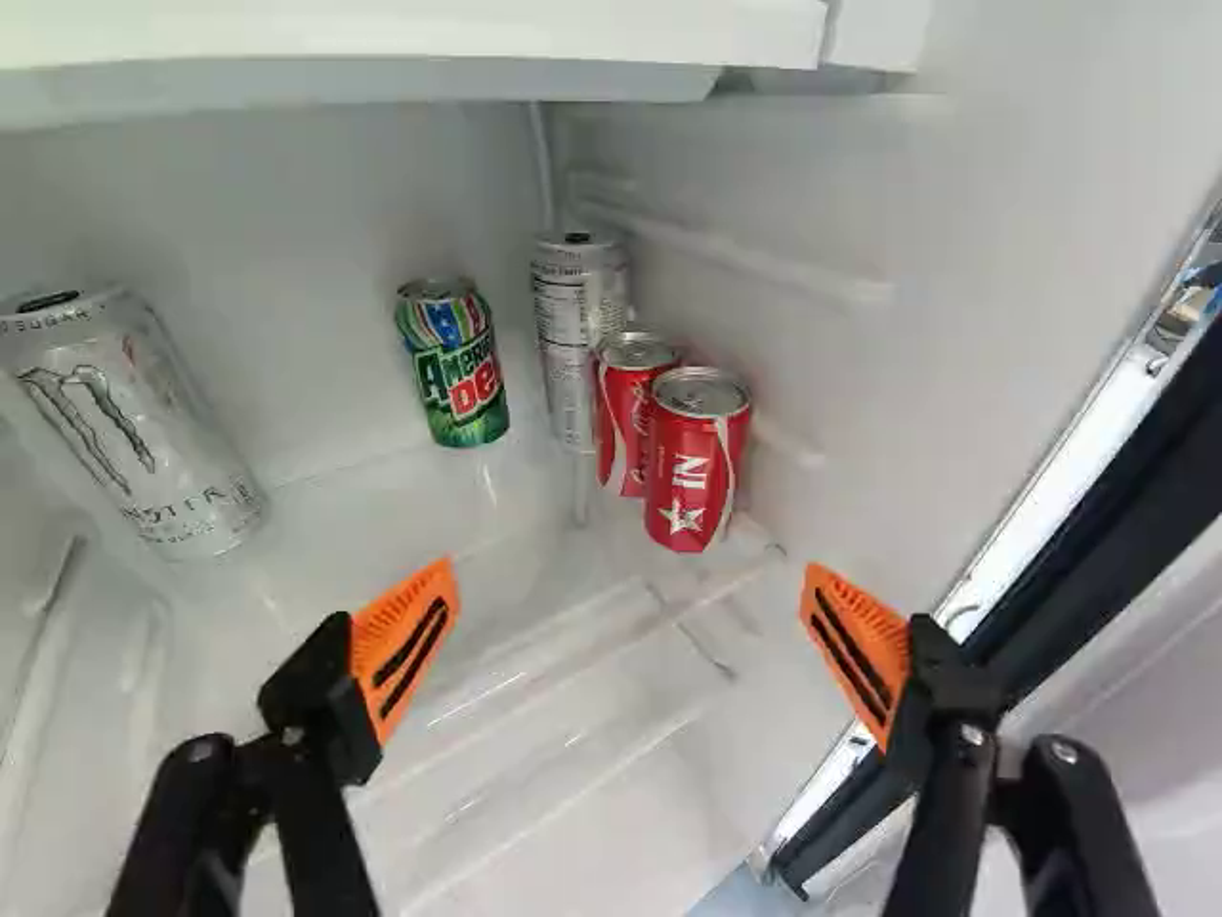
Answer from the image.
In standard pixel coordinates, does the green can at pixel (455, 363) have a smaller x-coordinate than the big silver can at pixel (132, 425)?
No
Suppose a calibration error shifted a marker from the big silver can at pixel (132, 425) to the tall silver-white can at pixel (579, 329). In which direction is the shift, right or left?
Right
